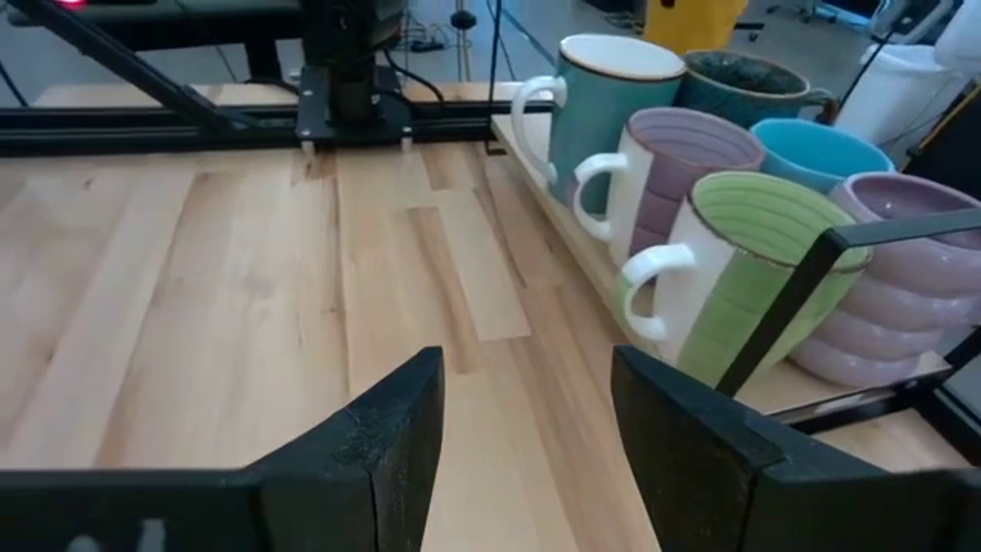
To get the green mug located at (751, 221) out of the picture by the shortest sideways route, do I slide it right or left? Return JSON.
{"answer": "right"}
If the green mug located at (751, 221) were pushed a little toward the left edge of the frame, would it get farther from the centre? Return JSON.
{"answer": "no"}
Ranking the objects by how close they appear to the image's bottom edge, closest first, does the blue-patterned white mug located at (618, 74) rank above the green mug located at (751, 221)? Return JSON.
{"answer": "no"}
